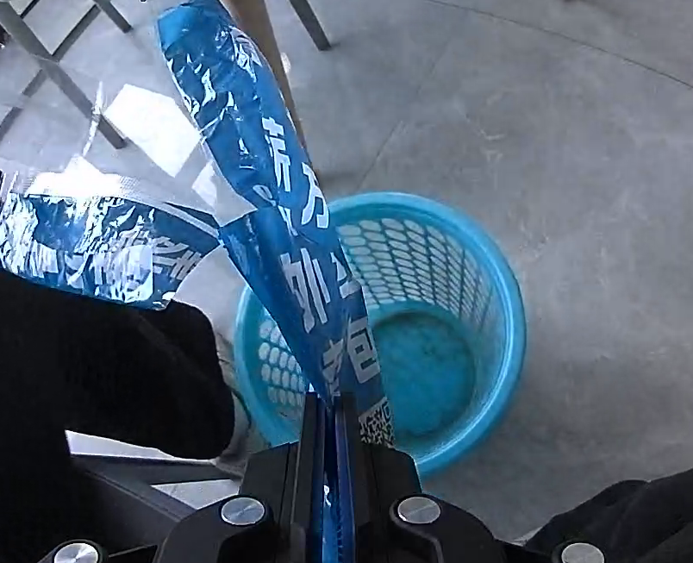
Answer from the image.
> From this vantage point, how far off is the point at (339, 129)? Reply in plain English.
From the lens, the point at (339, 129) is about 87.5cm away.
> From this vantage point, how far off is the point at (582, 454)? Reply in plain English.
From the lens, the point at (582, 454) is about 60.8cm away.
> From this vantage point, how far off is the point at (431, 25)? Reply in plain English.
From the lens, the point at (431, 25) is about 90.9cm away.
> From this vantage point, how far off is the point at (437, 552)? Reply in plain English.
From the lens, the point at (437, 552) is about 7.0cm away.
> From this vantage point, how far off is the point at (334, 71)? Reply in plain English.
From the lens, the point at (334, 71) is about 92.6cm away.
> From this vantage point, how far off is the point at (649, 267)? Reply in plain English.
From the lens, the point at (649, 267) is about 66.3cm away.
